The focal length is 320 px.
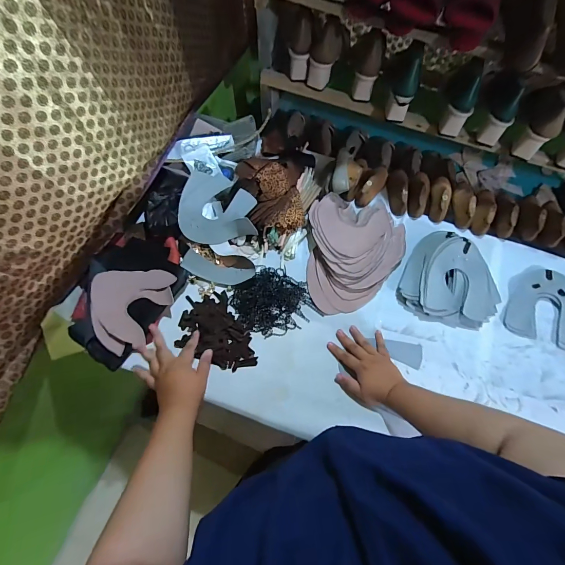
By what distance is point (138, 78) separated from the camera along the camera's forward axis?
59.8 cm

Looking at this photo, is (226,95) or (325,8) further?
(226,95)

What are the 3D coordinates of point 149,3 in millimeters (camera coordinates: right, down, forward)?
(-247, -517, 582)

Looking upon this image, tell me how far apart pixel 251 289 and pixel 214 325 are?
0.369 feet

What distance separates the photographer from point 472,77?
2.217ft

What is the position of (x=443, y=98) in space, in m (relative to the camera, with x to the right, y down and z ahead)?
(0.395, -0.453, 0.772)

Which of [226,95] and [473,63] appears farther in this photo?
[226,95]

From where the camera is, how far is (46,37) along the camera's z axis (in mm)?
424

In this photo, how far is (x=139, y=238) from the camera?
761mm

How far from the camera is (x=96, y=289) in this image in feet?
2.157

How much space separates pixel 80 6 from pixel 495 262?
0.918m

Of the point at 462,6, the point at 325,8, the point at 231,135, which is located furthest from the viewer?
the point at 231,135

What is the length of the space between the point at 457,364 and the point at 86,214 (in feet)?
2.635

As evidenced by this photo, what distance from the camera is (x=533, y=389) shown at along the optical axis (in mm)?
649

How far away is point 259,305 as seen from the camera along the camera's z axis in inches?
26.82

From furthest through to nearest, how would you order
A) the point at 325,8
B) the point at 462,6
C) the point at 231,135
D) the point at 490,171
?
the point at 490,171, the point at 231,135, the point at 325,8, the point at 462,6

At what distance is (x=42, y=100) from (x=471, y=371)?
2.906 feet

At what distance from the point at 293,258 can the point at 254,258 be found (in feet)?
0.303

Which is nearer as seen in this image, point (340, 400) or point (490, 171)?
point (340, 400)

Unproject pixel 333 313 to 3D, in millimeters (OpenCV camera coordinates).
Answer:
(112, 69, 697)

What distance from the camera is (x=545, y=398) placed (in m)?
0.639

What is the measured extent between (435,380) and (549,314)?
1.043 feet

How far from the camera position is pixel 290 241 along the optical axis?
0.750 metres
